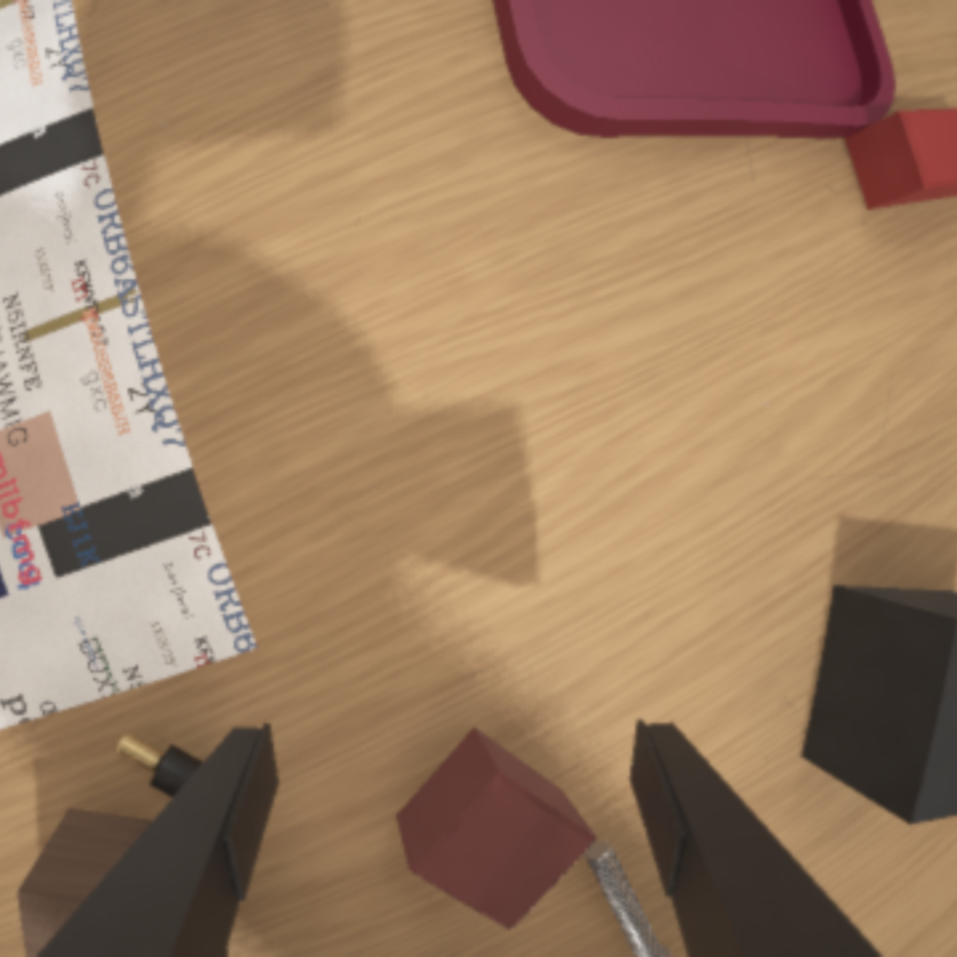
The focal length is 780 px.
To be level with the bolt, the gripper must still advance 4.0 centimetres.
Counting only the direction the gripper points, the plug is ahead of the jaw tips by 3.1 centimetres.
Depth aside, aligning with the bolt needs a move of 4.7 centimetres to the right and 8.3 centimetres down.
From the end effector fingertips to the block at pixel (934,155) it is 19.7 centimetres.
